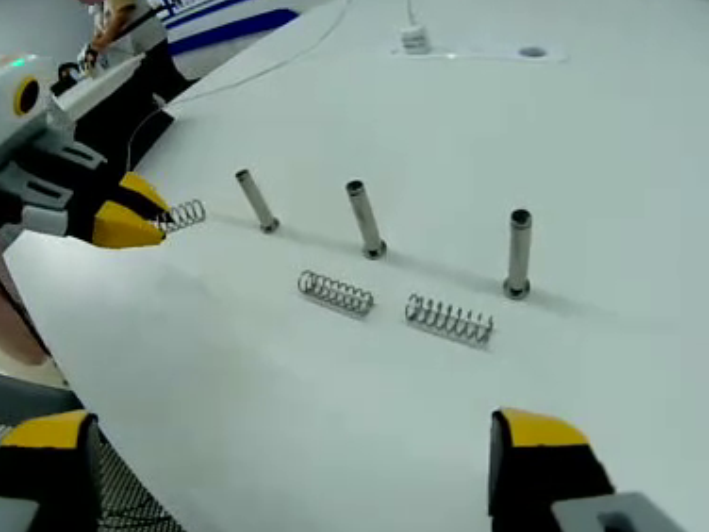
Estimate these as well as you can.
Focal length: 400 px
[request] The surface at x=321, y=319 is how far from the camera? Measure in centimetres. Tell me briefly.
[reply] The depth is 25.3 centimeters.
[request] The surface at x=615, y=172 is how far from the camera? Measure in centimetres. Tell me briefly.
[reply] The depth is 26.3 centimeters.
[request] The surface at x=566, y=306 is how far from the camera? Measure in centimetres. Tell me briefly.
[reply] The depth is 21.0 centimeters.
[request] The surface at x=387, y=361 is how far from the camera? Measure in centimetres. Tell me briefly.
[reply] The depth is 22.1 centimeters.
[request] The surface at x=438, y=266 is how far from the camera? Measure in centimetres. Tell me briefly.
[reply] The depth is 25.6 centimeters.
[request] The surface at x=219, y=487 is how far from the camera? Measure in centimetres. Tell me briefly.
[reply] The depth is 18.8 centimeters.
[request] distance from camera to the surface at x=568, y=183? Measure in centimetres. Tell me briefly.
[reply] About 27.1 centimeters from the camera.
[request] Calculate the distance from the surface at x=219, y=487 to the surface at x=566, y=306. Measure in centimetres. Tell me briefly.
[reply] About 22.0 centimeters, straight-line.
